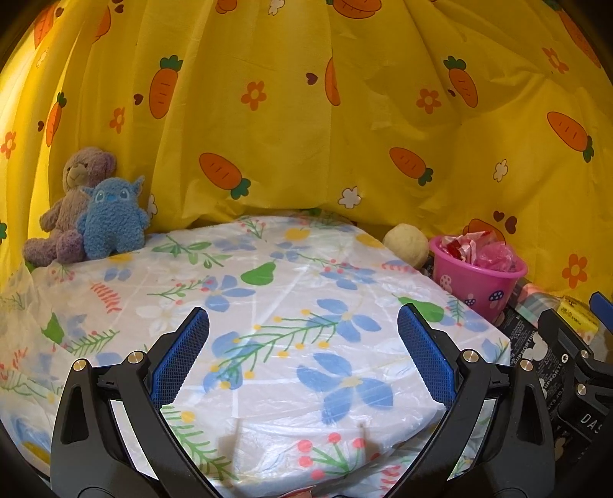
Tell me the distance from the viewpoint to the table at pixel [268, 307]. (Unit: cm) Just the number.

32.8

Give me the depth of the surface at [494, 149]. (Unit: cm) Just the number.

46.0

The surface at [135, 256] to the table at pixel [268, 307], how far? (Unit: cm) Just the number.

32.2

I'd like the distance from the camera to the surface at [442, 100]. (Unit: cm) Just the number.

50.4

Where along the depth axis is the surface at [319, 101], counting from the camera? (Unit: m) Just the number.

0.456

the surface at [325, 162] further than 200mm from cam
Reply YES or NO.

YES.

